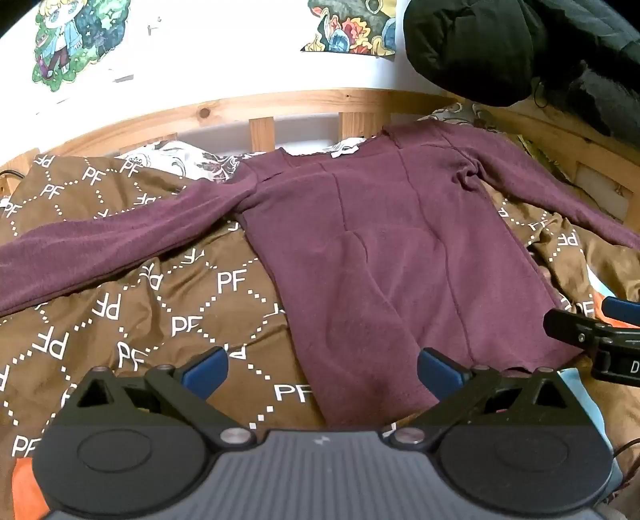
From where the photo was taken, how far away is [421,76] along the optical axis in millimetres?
604

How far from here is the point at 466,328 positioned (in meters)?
0.255

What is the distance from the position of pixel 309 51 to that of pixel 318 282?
21.10 inches

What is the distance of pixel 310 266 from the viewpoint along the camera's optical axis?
0.316 m

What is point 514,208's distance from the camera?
377 millimetres

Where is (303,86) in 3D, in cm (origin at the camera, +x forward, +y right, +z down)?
(54.3, -4.3, -41.6)

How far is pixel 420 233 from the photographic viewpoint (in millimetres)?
350

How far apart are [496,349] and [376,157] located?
13.89 inches

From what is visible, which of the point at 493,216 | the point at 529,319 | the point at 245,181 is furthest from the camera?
the point at 245,181

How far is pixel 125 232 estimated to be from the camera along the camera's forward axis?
295 millimetres

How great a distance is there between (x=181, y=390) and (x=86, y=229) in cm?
32.6

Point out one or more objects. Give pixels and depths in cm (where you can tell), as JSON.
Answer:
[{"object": "brown blanket", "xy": [131, 304], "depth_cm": 24.7}, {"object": "black bulky garment", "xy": [500, 44]}, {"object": "wooden headboard", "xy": [259, 108], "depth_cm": 48.8}]

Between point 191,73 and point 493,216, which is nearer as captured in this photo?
point 493,216

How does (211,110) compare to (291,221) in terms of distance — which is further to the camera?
(211,110)

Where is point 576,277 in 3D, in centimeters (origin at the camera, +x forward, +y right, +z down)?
(26.7, 31.1, -0.3)

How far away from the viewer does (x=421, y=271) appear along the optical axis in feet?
1.025

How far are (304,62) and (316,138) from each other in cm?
18.0

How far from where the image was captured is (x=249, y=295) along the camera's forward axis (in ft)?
0.995
